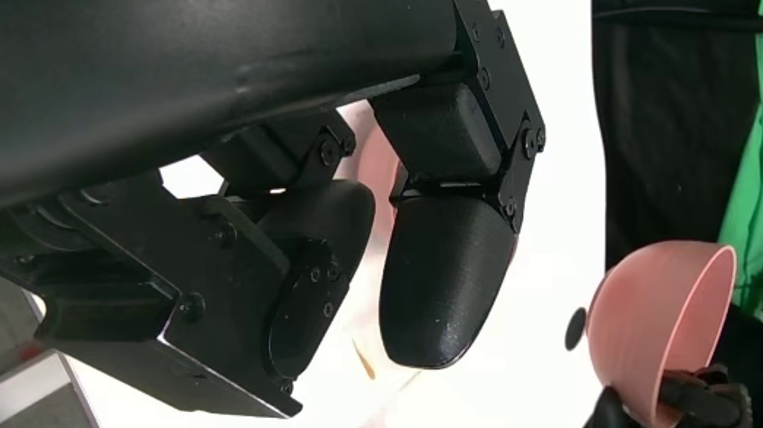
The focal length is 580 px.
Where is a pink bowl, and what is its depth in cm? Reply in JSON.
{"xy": [658, 308], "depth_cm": 29.9}
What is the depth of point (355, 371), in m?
0.419
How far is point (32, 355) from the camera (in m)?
0.900
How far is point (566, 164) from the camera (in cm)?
61.9
